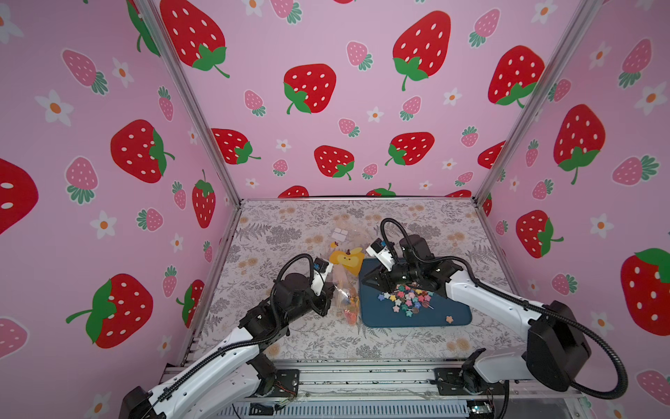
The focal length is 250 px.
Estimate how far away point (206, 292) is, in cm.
99.4
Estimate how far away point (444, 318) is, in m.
0.87
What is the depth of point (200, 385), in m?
0.45
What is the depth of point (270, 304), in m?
0.59
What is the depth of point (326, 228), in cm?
114.2
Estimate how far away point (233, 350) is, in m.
0.50
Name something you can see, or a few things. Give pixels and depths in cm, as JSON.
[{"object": "white block pieces", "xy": [338, 234], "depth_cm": 106.9}]
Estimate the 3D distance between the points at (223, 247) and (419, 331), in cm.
87.1
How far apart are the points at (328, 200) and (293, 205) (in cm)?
16.8
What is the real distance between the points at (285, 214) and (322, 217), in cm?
17.3
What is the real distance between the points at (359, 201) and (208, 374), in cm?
92.8
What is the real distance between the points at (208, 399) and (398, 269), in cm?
52.5
